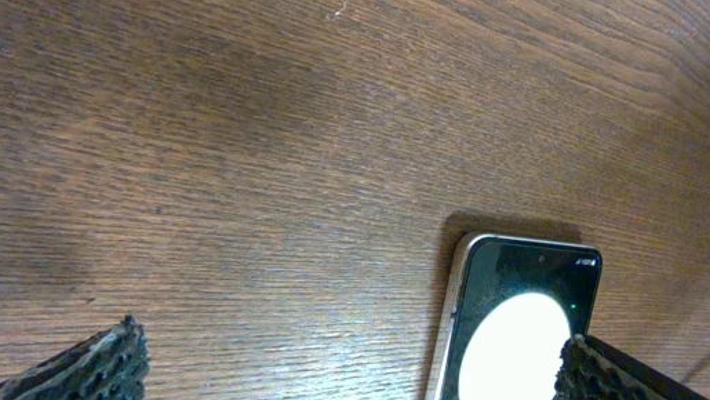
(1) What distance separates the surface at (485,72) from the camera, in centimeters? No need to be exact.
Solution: 16 centimeters.
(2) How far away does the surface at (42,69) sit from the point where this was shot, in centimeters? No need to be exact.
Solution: 10 centimeters.
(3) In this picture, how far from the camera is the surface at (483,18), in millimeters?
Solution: 152 millimeters.
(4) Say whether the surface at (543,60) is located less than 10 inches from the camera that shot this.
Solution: Yep.
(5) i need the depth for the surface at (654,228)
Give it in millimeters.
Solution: 209 millimeters.
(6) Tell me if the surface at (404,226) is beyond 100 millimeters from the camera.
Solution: Yep.
